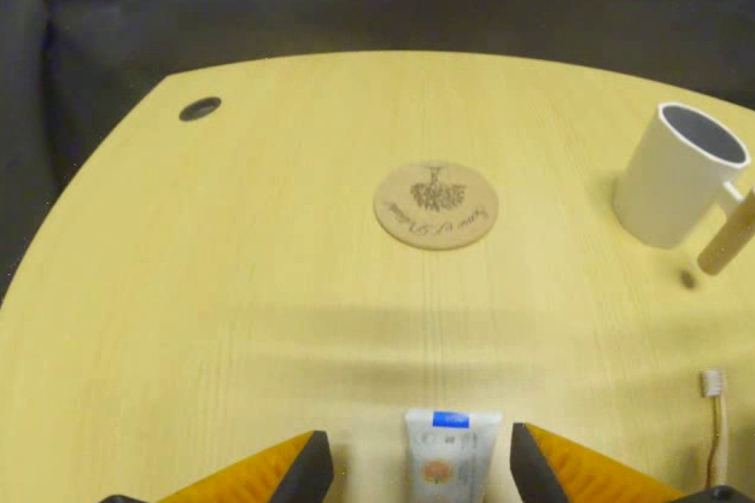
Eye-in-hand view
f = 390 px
Question: In this image, is the round wooden coaster narrower than 0.05 metres?
Answer: No

Question: Which one's nearer, the toothbrush or the round wooden coaster?
Answer: The toothbrush

